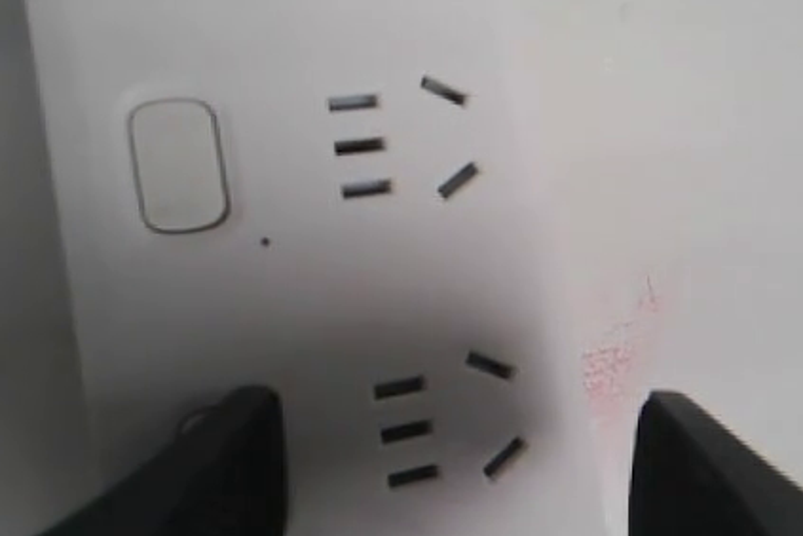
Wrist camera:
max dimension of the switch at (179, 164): 0.017 m
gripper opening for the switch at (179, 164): 0.011 m
